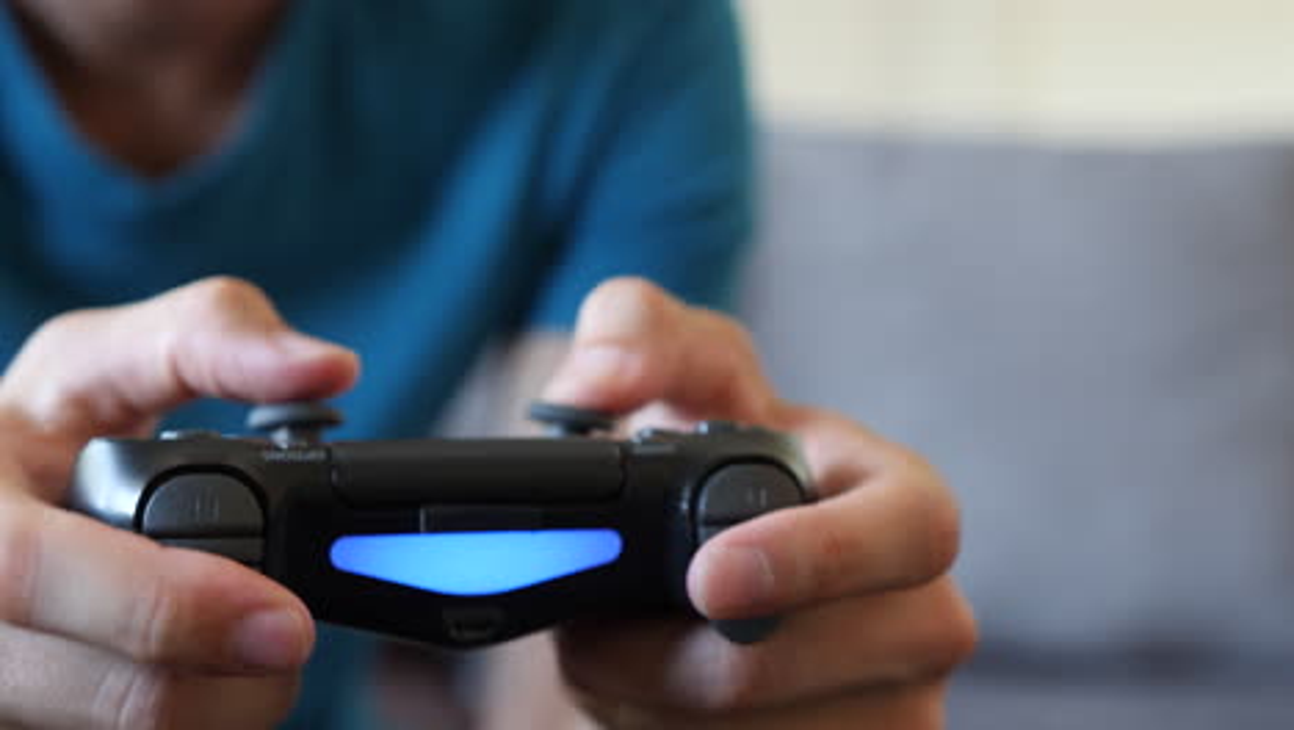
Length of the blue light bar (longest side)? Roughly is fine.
approximately 6 centimetres
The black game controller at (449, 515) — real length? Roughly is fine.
approximately 16 centimetres
